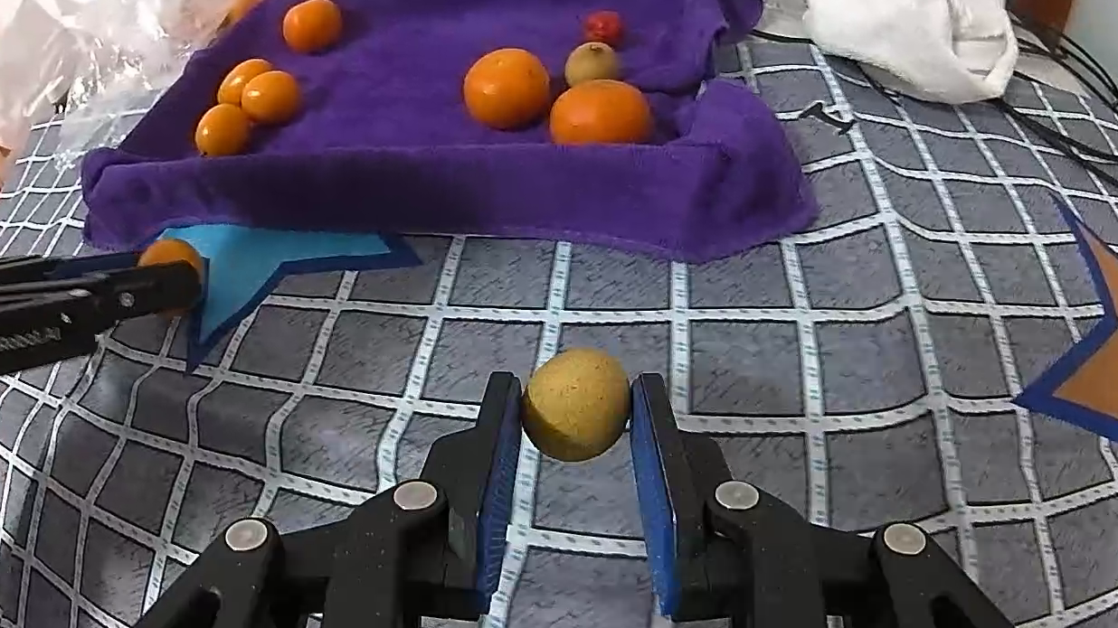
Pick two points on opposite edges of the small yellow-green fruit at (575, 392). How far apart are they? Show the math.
Actual span ~ 2.4 cm
Edge pixels: (575, 349), (575, 461)
Span in pixels = 461 - 349 = 112 px
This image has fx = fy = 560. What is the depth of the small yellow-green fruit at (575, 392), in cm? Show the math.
Distance from the camera = focal length * actual span / span in pixels = 560 * 2.4 / 112 = 12.0 cm
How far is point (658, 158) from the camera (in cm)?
18.6
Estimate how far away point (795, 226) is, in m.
0.20
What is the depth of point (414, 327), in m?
0.19
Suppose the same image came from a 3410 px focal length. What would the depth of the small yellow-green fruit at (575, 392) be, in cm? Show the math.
Distance from the camera = focal length * actual span / span in pixels = 3410 * 2.4 / 112 = 73.1 cm
